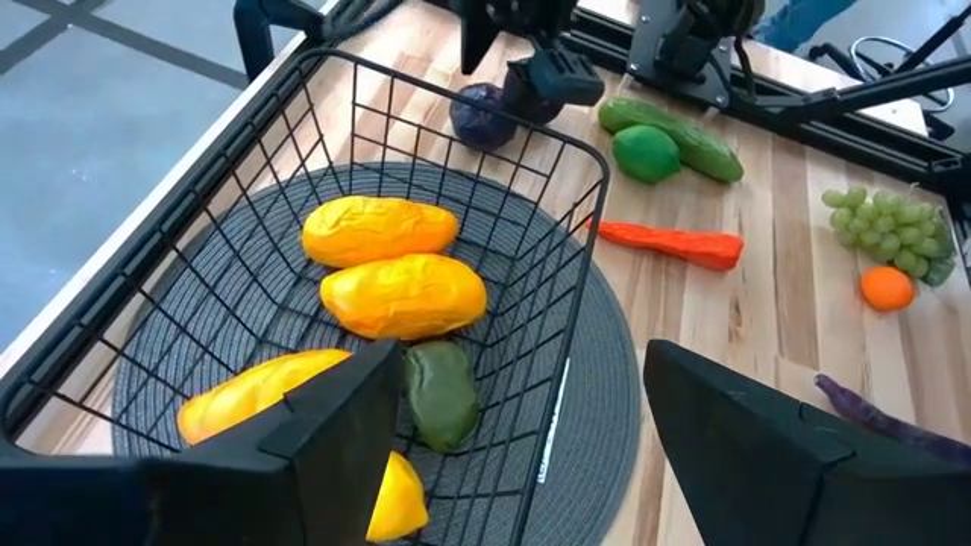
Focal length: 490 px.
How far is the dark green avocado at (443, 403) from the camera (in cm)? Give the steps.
Physical span ≈ 6.9 cm
Edges: (430, 342), (454, 449)
Span in the image = √((454 − 430)² + (449 − 342)²) = 110 px
Distance from the camera = focal length × physical span / span in the image = 490 × 6.9 / 110 = 30.7 cm
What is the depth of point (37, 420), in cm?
29.8
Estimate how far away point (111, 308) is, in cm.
33.2
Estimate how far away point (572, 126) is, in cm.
52.8
